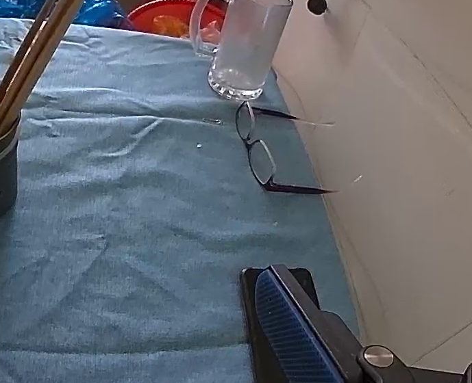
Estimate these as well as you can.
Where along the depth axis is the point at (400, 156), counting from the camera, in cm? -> 54.5 cm
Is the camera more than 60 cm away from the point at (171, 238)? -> no
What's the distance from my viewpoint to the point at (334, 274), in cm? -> 42.5 cm
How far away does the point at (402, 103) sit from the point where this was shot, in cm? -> 54.2 cm
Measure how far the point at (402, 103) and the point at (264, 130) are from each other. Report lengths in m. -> 0.202 m
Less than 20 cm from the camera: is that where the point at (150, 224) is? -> no
